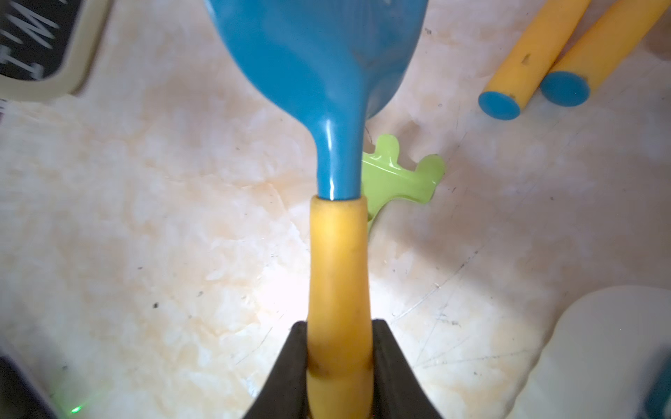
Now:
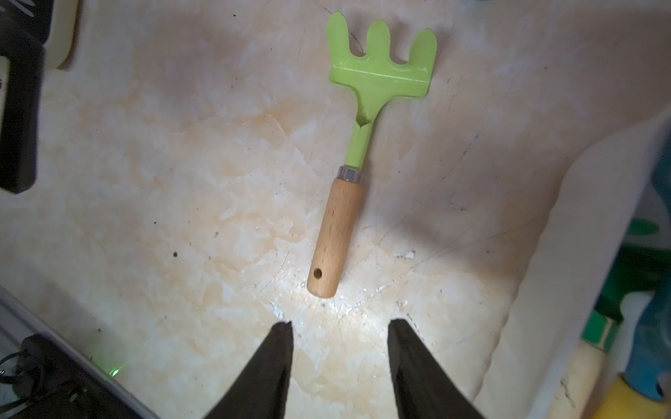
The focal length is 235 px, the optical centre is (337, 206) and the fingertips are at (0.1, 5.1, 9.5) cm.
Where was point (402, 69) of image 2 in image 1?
[409, 174]
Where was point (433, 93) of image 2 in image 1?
[437, 199]
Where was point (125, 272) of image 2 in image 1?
[101, 312]
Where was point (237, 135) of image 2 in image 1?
[235, 198]
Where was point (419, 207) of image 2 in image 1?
[410, 312]
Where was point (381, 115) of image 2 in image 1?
[382, 211]
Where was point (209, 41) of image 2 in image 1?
[221, 99]
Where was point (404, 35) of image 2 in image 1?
[415, 135]
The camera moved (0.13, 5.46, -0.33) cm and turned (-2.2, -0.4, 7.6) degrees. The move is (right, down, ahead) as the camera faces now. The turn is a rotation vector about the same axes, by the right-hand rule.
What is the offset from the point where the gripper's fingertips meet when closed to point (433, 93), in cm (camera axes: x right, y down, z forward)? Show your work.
Match in image 1: (437, 199)
Lens distortion: small, but non-square pixels can throw off triangulation
Depth by eye: about 16.7 cm
Right of the camera: about 6.8 cm
Down from the camera: about -7.4 cm
From the fingertips = (right, down, depth) - fingertips = (6.8, -7.4, 16.7) - (0.1, 5.1, 9.5) = (6.7, -12.5, 7.2) cm
Between the fingers? no
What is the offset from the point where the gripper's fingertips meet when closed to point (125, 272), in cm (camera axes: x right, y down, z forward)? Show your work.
Match in image 1: (101, 312)
Lens distortion: small
Without the rotation = (101, 312) rotated by (2.2, 0.4, -7.6) degrees = (124, 330)
Shift in y = 330 - 272 = 58 px
Pixels from centre = 330 - 206 = 124 px
Depth = (focal length * move down - pixels from centre * move ahead) / shift = (235 * 5.46 - 124 * (-0.33)) / 58 = (1283.1 - (-40.92)) / 58 = 1324.02 / 58 = 22.8 cm
Right of the camera: about -20.6 cm
Down from the camera: about 6.0 cm
From the fingertips = (right, down, depth) - fingertips = (-20.6, 6.0, 22.8) - (0.1, 5.1, 9.5) = (-20.7, 0.9, 13.3) cm
Between the fingers? no
